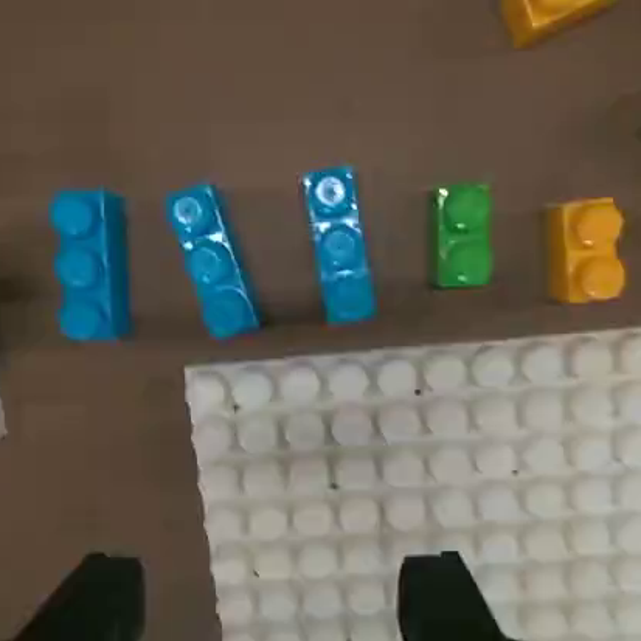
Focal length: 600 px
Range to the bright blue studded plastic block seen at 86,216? ~14.4 inches
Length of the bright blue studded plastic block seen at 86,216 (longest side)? ~3.6 inches
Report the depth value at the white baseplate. ~15.9 inches
